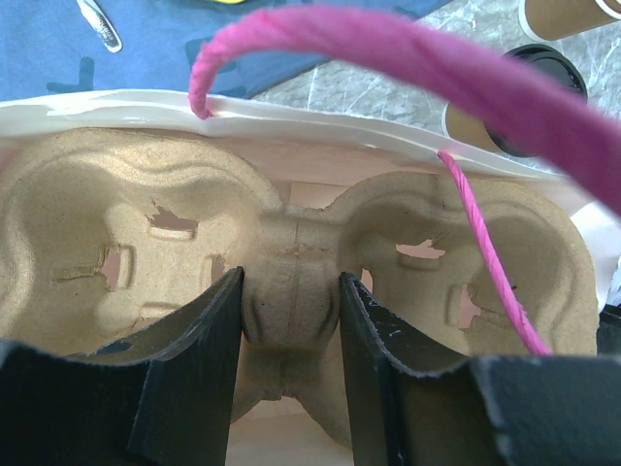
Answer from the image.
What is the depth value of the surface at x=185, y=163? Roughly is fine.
about 13 centimeters
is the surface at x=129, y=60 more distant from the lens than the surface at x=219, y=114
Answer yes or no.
yes
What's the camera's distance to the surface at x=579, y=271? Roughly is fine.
about 13 centimeters
